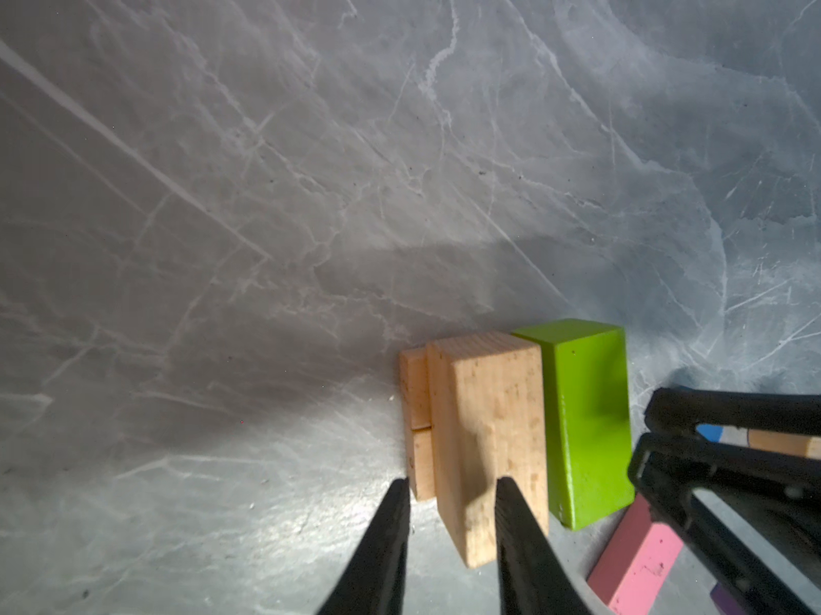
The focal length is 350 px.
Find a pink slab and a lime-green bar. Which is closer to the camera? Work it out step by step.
Pink slab: pixel (635, 562), depth ~ 17.0 cm
Lime-green bar: pixel (584, 347), depth ~ 11.2 cm
Depths: 11.2 < 17.0
Closer: lime-green bar
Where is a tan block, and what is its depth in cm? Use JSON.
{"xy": [484, 370], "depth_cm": 10.0}
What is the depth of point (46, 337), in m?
0.098
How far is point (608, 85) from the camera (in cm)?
16.4
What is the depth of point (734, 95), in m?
0.197
